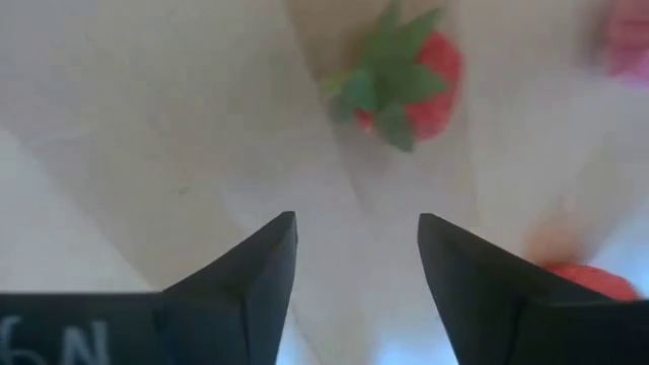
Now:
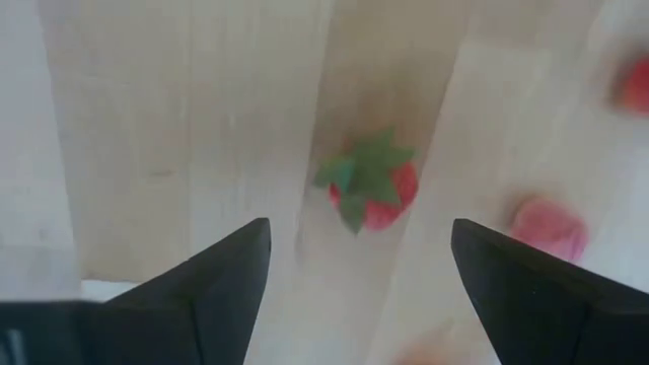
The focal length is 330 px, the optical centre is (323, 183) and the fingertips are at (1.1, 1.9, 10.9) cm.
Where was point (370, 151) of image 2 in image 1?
[381, 47]
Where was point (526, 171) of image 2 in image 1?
out of view
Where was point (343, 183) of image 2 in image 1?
[370, 102]
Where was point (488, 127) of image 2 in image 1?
out of view
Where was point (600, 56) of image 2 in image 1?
out of view
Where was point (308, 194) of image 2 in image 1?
[336, 132]
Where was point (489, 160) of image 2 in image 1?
out of view
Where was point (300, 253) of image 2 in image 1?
[360, 198]
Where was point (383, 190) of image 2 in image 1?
[419, 82]
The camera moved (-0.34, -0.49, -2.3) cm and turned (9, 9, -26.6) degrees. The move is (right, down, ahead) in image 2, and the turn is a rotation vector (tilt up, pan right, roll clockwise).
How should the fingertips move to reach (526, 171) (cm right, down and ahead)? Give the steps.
In image 1: out of view, so can't triangulate
Estimated depth ≈ 14.3 cm
Right of the camera = (x − centre x) × depth ÷ focal length = (526 − 323) × 14.3 ÷ 330 = 8.8 cm
Down from the camera = (y − centre y) × depth ÷ focal length = (171 − 183) × 14.3 ÷ 330 = -0.5 cm
Offset = (right, down, depth) − fingertips = (8.8, -0.5, 14.3) − (1.1, 1.9, 10.9) = (7.7, -2.4, 3.4) cm
Between the fingers? no
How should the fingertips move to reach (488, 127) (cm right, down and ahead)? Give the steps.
In image 1: out of view, so can't triangulate
Estimated depth ≈ 13.3 cm
Right of the camera = (x − centre x) × depth ÷ focal length = (488 − 323) × 13.3 ÷ 330 = 6.7 cm
Down from the camera = (y − centre y) × depth ÷ focal length = (127 − 183) × 13.3 ÷ 330 = -2.3 cm
Offset = (right, down, depth) − fingertips = (6.7, -2.3, 13.3) − (1.1, 1.9, 10.9) = (5.6, -4.2, 2.4) cm
Between the fingers? no
